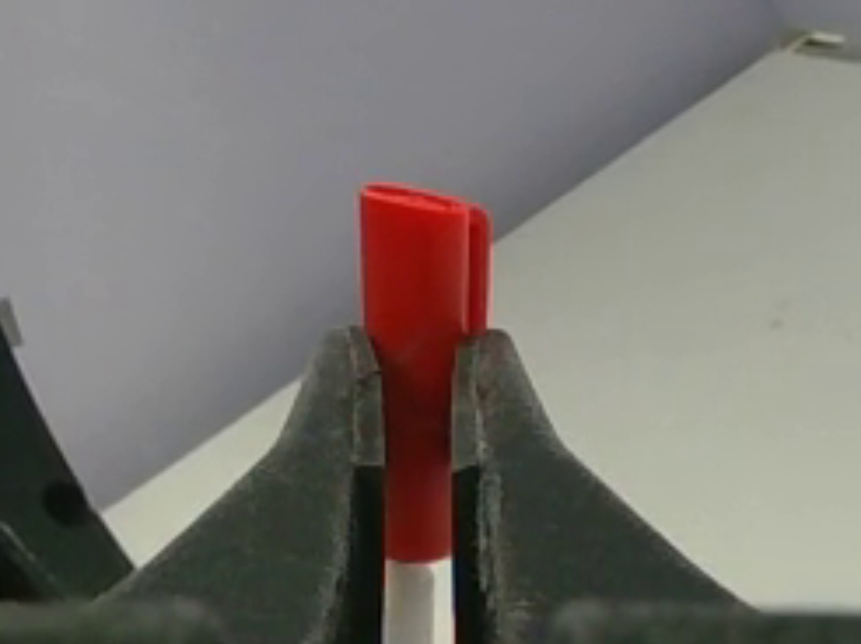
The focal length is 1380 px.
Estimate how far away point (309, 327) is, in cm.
82.5
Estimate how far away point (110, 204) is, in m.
0.757
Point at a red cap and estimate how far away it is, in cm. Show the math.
Location: (428, 239)
Edge pixels: (427, 194), (427, 561)
Size in pixels = 561 - 194 = 367 px
Actual size ≈ 3.6 cm
Depth = focal length × actual size / size in pixels = 1380 × 3.6 / 367 = 13.5 cm
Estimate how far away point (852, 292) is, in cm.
64.2
